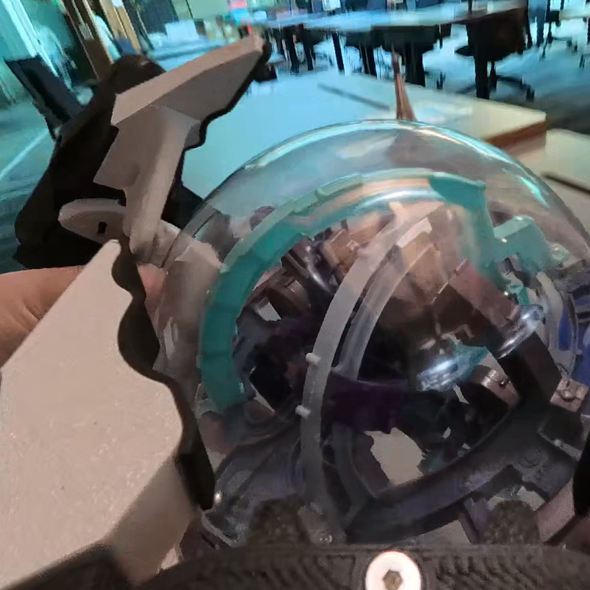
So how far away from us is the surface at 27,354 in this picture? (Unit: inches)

It's about 3.8 in away.

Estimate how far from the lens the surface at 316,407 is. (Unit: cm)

Roughly 11.9 cm from the viewpoint.

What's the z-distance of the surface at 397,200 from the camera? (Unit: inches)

The camera is 4.9 in from the surface at 397,200.

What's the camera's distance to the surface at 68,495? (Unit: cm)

It's about 7.1 cm away.

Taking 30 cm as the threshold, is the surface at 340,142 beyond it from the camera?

no

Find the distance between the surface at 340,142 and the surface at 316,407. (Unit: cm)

That's roughly 7.8 cm.

